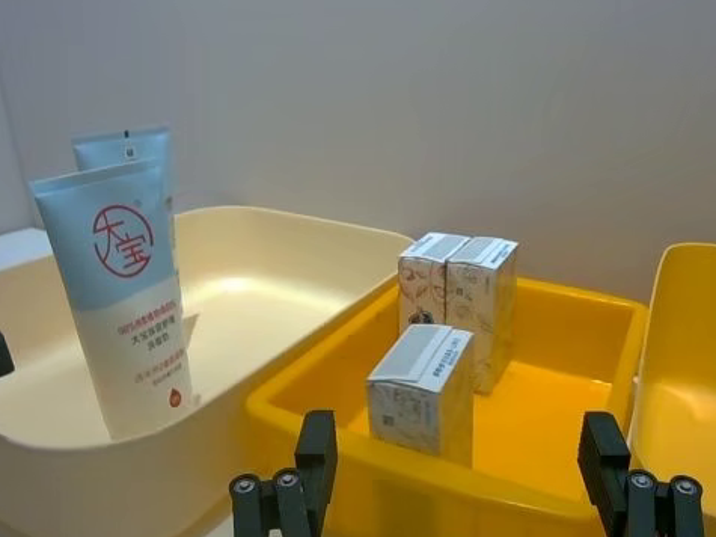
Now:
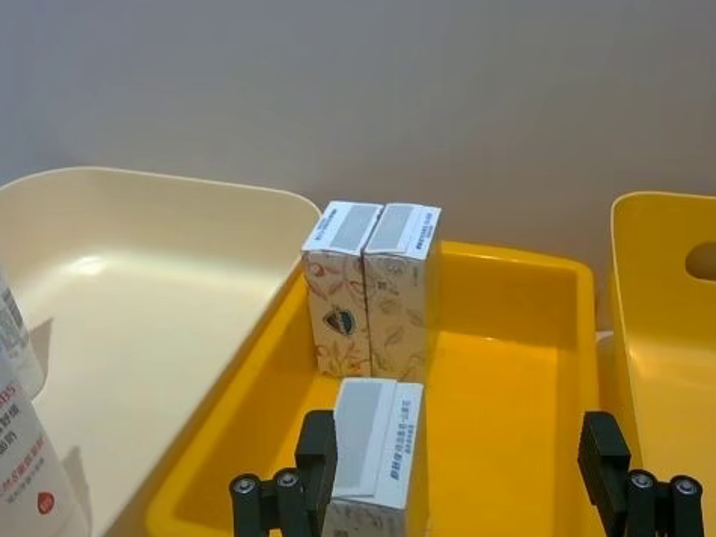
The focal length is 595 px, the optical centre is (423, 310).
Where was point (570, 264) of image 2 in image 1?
[630, 303]
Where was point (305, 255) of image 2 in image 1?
[400, 262]
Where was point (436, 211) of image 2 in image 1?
[513, 244]
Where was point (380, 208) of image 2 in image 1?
[468, 239]
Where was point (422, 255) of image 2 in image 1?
[495, 266]
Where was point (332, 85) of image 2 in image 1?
[443, 147]
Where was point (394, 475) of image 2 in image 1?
[434, 375]
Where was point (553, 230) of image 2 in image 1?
[619, 278]
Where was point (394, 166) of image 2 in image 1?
[485, 215]
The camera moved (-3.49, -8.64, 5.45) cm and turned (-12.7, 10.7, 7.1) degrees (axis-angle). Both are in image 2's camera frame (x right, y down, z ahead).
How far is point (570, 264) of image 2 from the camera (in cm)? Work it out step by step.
Same point in image 1: (630, 303)
Lens distortion: small
With the camera's turn undone = (630, 303) rotated by (12.7, -10.7, -7.1) degrees = (506, 153)
Shift in y = 153 - 264 = -111 px
Pixels from centre = 153 - 310 = -157 px
Depth = (focal length × move down - pixels from centre × move ahead) / shift = (595 × (-8.64) - (-157) × 5.45) / (-111) = (-5140.8 - (-855.65)) / (-111) = -4285.15 / (-111) = 38.6 cm
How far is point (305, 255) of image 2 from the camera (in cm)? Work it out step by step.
Same point in image 1: (400, 262)
Lens distortion: small
With the camera's turn undone = (400, 262) rotated by (12.7, -10.7, -7.1) degrees = (268, 132)
Shift in y = 132 - 255 = -123 px
Pixels from centre = 132 - 310 = -178 px
Depth = (focal length × move down - pixels from centre × move ahead) / shift = (595 × (-8.64) - (-178) × 5.45) / (-123) = (-5140.8 - (-970.1)) / (-123) = -4170.7 / (-123) = 33.9 cm
